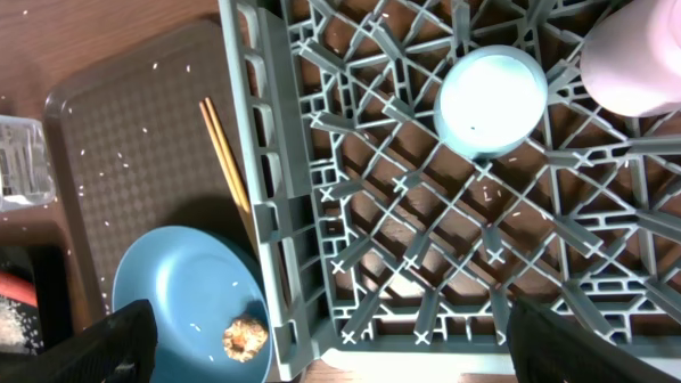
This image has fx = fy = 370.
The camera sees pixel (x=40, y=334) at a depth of 50.5cm.
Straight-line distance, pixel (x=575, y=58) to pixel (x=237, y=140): 30.4cm.
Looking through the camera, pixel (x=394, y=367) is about 33.1cm away.
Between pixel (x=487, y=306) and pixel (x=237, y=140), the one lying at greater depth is pixel (x=237, y=140).
